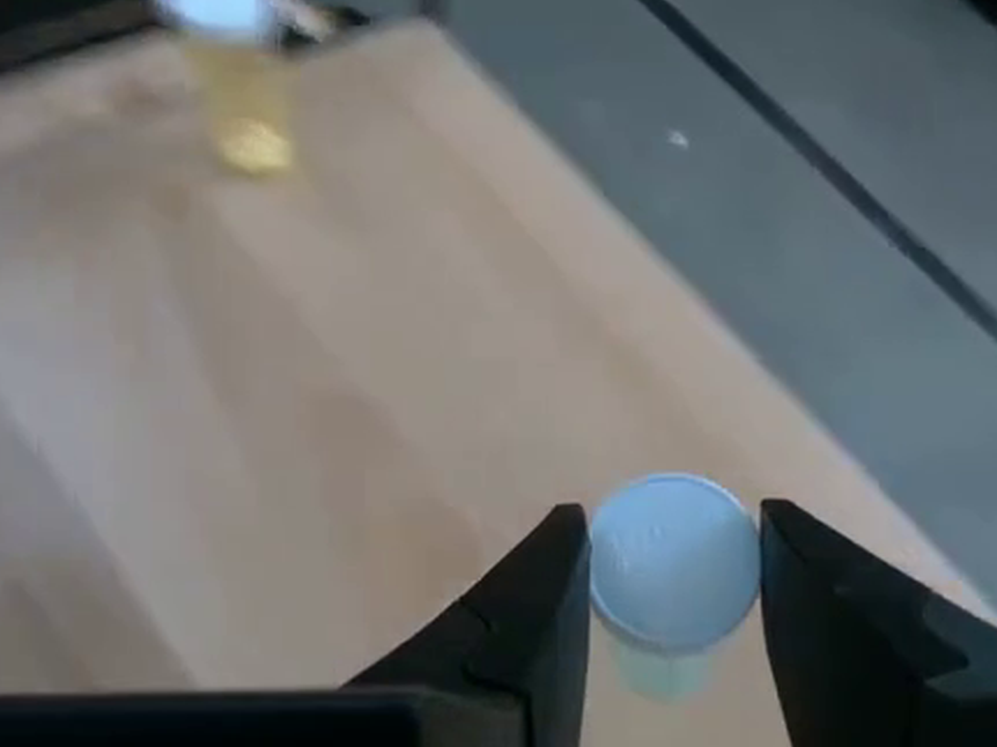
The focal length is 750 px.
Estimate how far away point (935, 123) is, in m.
1.975
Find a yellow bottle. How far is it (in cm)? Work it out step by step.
Location: (239, 26)
Edges: (199, 88), (283, 60)
Apparent size = √((283 − 199)² + (88 − 60)²) = 89 px
True size ≈ 2.6 cm
Distance = focal length × true size ÷ apparent size = 750 × 2.6 ÷ 89 = 21.9 cm
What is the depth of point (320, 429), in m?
0.221
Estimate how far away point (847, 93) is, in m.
1.938
